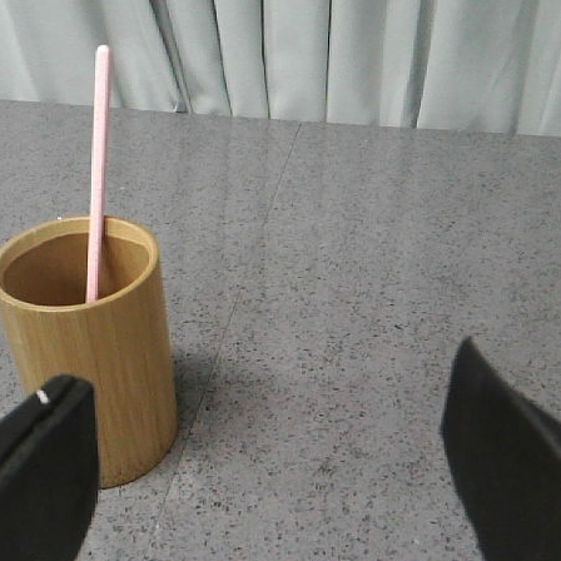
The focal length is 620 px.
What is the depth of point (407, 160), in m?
0.669
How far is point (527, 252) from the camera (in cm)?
52.6
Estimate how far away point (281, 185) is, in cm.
63.0
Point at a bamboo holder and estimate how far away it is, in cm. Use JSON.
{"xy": [109, 342], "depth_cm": 29.2}
